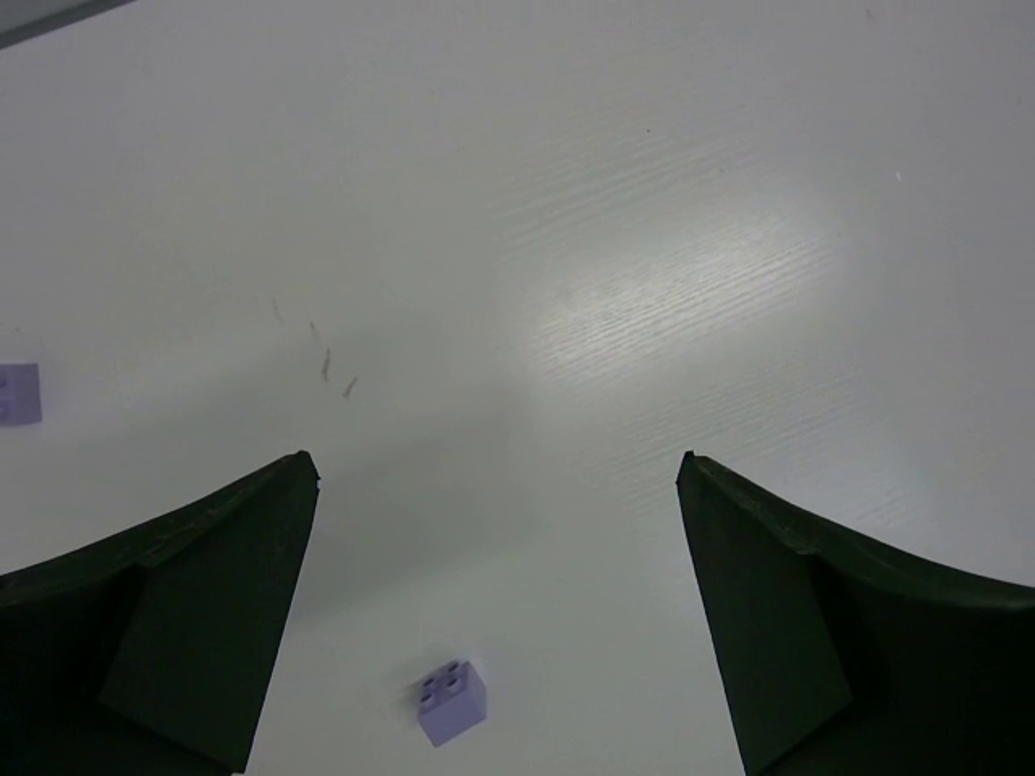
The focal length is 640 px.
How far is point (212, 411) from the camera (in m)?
0.34
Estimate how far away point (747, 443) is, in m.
0.36
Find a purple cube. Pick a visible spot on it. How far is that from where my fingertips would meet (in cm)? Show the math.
Where the fingertips would meet: at (494, 467), depth: about 14.9 cm
Purple cube: at (452, 702), depth: about 33.1 cm
Ahead = object depth - fingertip depth = 33.1 - 14.9 = 18.2 cm
Right of the fingertips: about -3.1 cm
Down from the fingertips: about 14.6 cm
Total distance = sqrt(ahead^2 + right^2 + down^2) = sqrt(18.2^2 + (-3.1)^2 + 14.6^2) = 23.5 cm
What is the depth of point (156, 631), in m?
0.09
